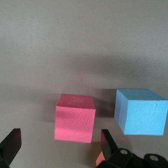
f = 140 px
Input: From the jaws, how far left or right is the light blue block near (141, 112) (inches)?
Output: right 4.7
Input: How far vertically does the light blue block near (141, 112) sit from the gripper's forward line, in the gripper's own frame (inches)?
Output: up 0.7
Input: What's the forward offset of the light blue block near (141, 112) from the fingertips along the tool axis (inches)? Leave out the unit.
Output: 1.7
